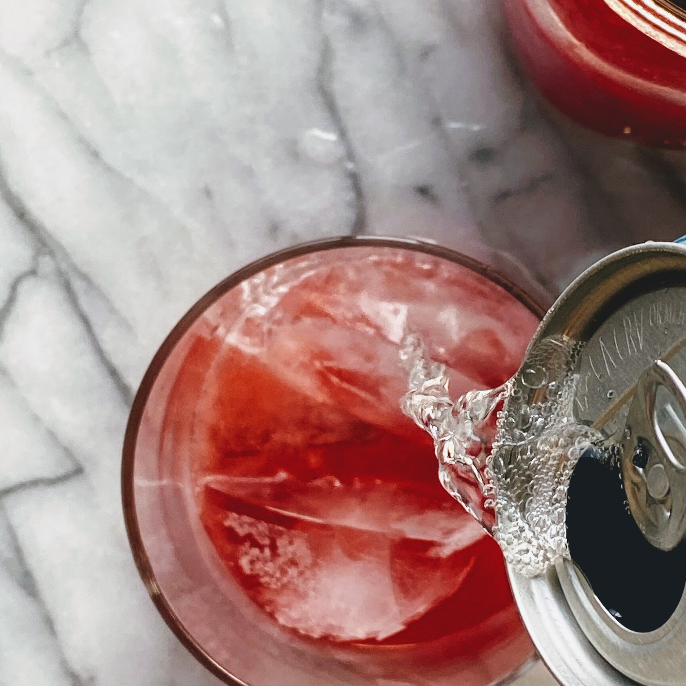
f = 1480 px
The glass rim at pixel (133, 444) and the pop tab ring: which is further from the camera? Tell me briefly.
Probably the glass rim.

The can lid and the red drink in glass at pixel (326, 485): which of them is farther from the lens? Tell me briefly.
The red drink in glass.

